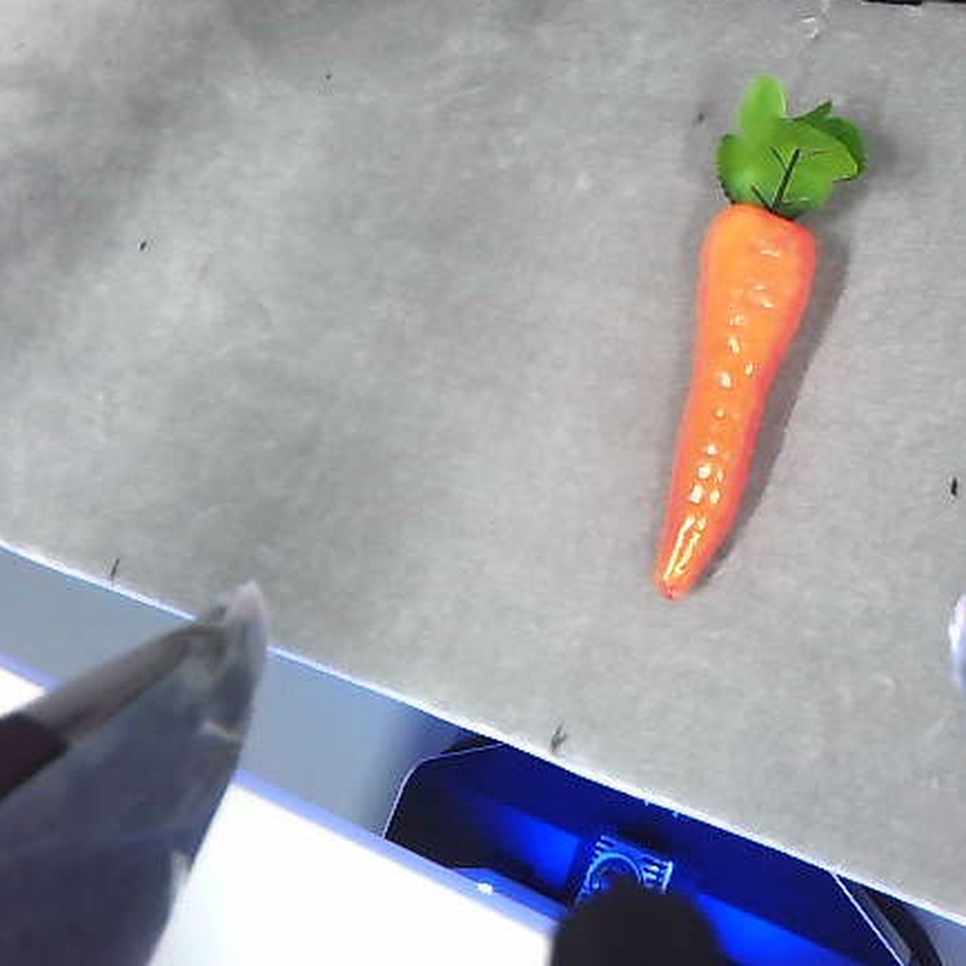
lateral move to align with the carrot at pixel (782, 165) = Right by 2 inches
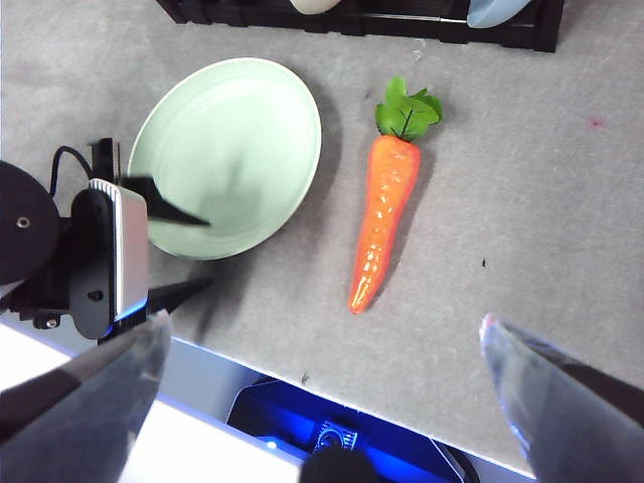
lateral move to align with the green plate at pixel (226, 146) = Left by 4 inches
